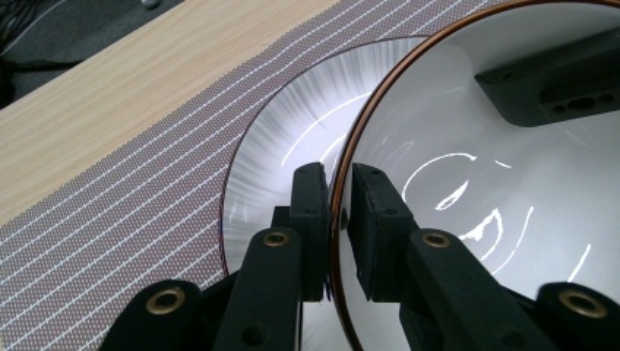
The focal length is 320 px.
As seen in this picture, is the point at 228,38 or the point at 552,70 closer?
the point at 552,70

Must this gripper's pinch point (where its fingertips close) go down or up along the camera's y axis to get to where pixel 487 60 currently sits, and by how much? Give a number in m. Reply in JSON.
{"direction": "up", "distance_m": 0.039}

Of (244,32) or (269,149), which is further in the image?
(244,32)

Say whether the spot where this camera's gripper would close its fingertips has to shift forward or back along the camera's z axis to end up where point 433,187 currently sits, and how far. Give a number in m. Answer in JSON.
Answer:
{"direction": "forward", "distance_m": 0.019}

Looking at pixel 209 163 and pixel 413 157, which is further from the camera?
pixel 209 163

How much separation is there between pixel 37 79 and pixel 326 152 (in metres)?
1.567

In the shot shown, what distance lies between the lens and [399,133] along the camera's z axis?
0.108 meters

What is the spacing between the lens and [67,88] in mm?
247

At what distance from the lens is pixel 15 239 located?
19.3cm

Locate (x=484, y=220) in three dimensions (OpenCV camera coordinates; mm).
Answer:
(75, 19, 133)

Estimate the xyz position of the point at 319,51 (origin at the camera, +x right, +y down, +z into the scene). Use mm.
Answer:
(8, -86, 221)

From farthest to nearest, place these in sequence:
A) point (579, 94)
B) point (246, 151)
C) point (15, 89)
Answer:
point (15, 89) > point (246, 151) > point (579, 94)

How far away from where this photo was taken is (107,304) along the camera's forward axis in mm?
166

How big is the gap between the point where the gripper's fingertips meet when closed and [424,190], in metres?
0.042

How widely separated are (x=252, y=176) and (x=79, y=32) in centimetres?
163.0

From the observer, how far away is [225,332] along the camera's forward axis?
1.81 inches

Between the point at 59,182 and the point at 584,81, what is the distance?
10.54 inches

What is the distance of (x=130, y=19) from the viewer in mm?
1326

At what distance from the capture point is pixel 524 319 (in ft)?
0.150

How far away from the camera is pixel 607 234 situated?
11.6 centimetres

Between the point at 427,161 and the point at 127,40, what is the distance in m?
0.262

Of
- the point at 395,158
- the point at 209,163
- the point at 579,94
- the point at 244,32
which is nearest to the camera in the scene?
the point at 579,94

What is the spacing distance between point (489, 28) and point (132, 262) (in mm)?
192

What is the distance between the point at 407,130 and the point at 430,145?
16 millimetres

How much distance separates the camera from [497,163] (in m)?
0.129

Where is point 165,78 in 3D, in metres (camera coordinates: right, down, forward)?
(-0.106, -0.072, 0.234)

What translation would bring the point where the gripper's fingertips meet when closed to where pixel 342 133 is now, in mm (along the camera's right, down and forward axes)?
(9, -30, 66)
